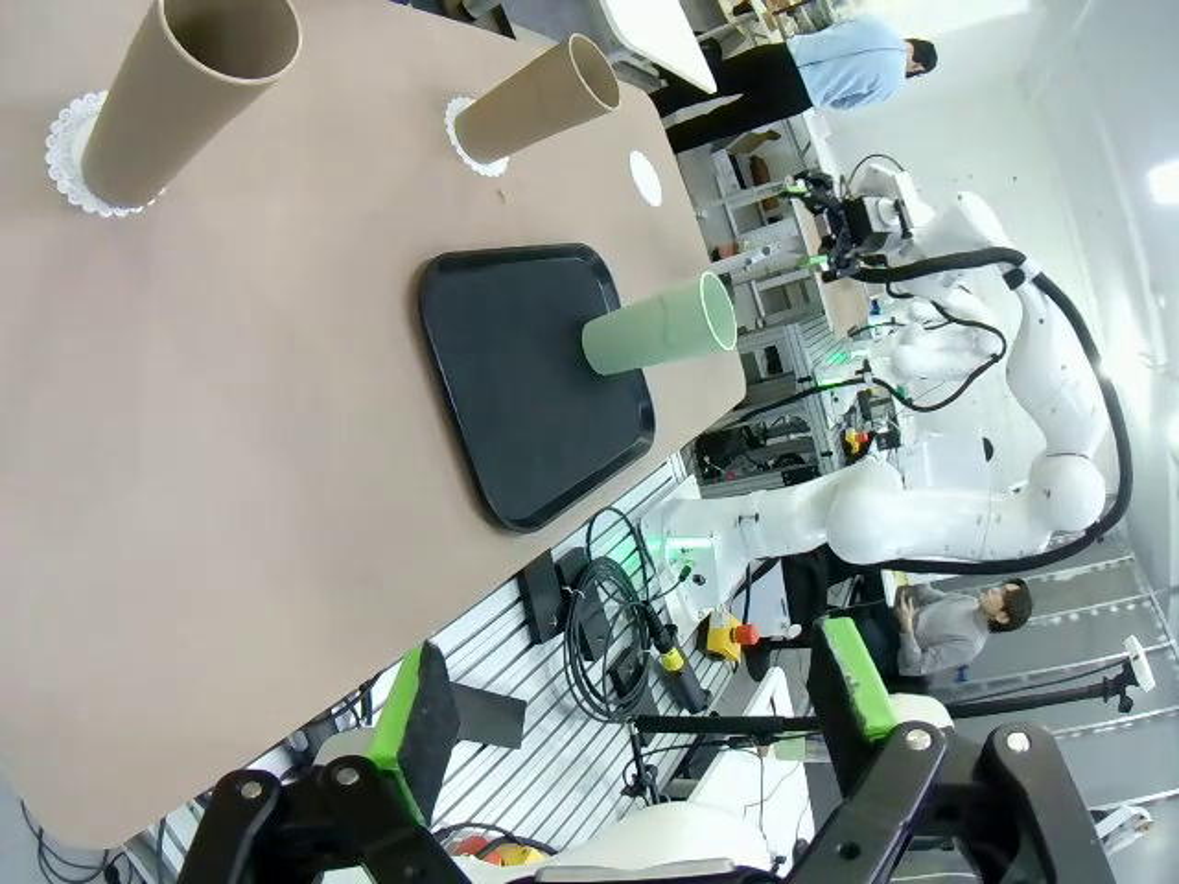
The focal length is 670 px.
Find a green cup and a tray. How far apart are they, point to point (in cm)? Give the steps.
Green cup: at (686, 321), depth: about 67.7 cm
Tray: at (549, 428), depth: about 67.0 cm
Gap in the image plane: about 17.9 cm
Depth gap = 67.7 - 67.0 = 0.7 cm
Total distance = sqrt(gap in the image plane^2 + depth gap^2) = sqrt(17.9^2 + 0.7^2) = 17.9 cm
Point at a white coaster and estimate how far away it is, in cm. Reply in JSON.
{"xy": [489, 170], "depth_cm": 66.6}
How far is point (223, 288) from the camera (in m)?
0.398
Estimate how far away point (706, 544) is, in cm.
107.4
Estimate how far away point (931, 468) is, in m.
2.358
